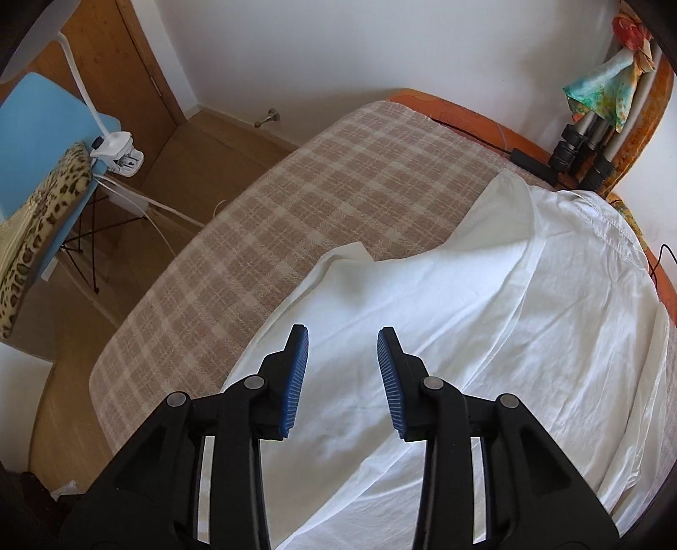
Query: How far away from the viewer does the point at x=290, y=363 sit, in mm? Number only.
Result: 91
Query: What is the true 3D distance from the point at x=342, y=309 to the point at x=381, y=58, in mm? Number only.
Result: 405
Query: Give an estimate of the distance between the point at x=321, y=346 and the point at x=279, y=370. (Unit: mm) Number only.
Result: 83
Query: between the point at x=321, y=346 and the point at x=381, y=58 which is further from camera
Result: point at x=381, y=58
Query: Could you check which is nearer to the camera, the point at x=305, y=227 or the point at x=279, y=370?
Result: point at x=279, y=370
